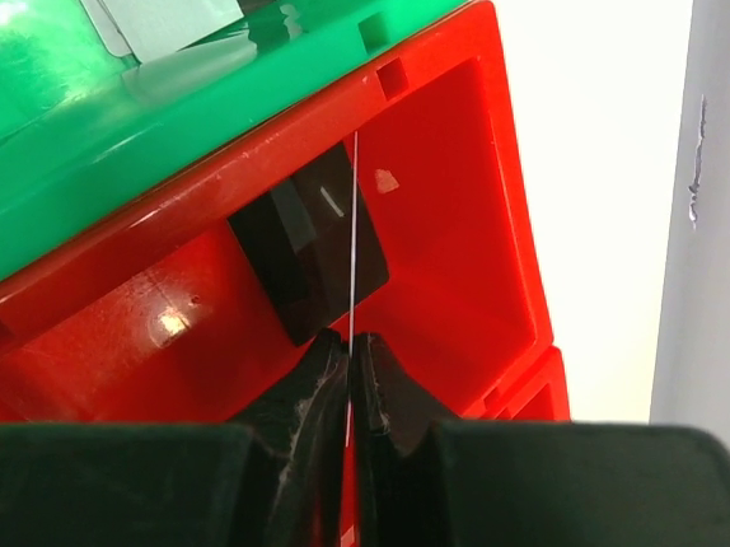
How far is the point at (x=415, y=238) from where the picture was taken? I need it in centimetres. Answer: 17.9 centimetres
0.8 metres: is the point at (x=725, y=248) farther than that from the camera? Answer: no
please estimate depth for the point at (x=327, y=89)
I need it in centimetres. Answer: 9.6 centimetres
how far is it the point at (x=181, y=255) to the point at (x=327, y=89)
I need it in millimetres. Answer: 94 millimetres
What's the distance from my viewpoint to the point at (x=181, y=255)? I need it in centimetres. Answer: 16.7 centimetres
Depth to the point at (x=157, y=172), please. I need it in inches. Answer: 3.2 inches
